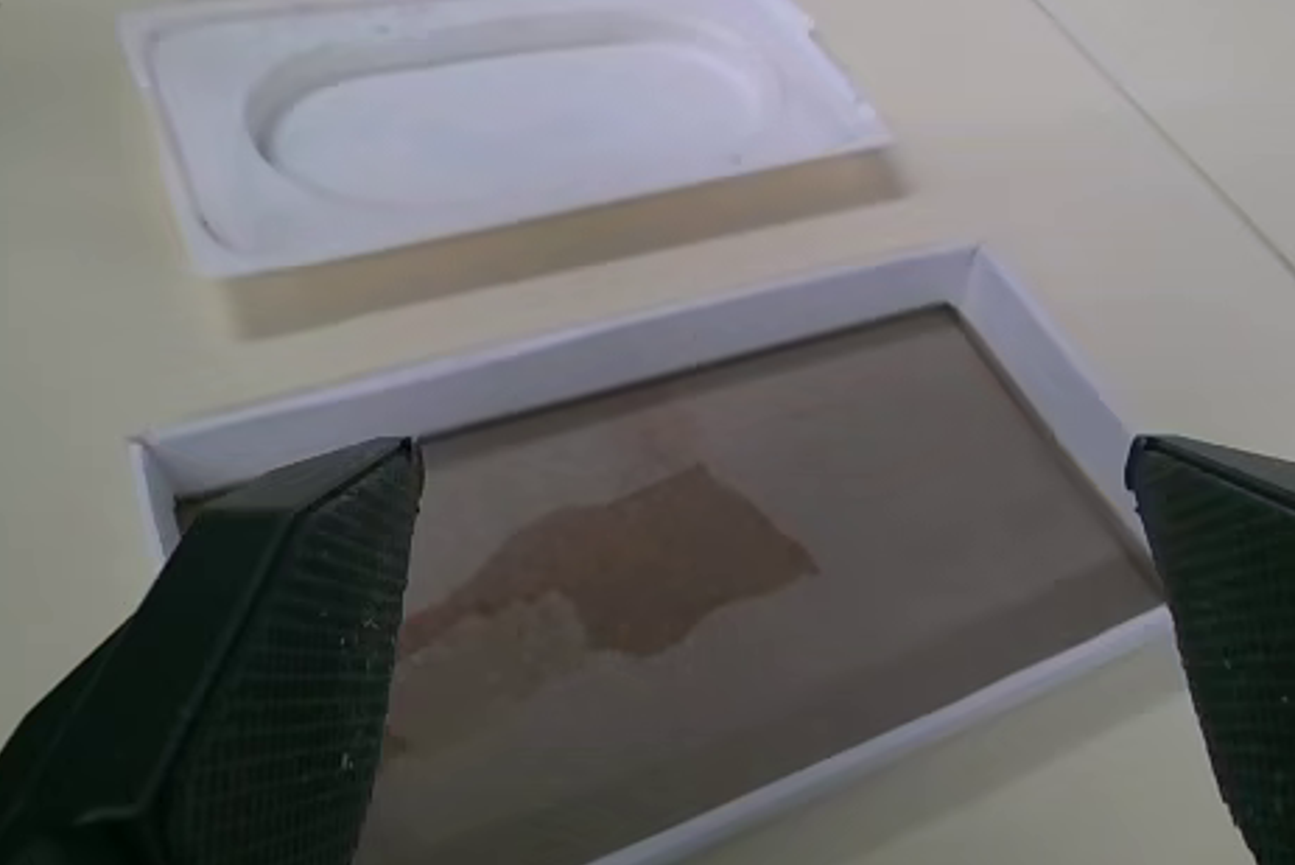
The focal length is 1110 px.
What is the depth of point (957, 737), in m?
0.182
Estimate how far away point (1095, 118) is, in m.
0.334
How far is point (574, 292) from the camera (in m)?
0.247
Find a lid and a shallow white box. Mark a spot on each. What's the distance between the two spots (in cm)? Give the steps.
Lid: at (406, 113), depth ≈ 27.3 cm
Shallow white box: at (437, 398), depth ≈ 21.2 cm
Gap in the image plane ≈ 7.4 cm
Depth gap = 27.3 - 21.2 = 6.1 cm
Total distance = √(gap in the image plane² + depth gap²) = √(7.4² + 6.1²) = 9.6 cm
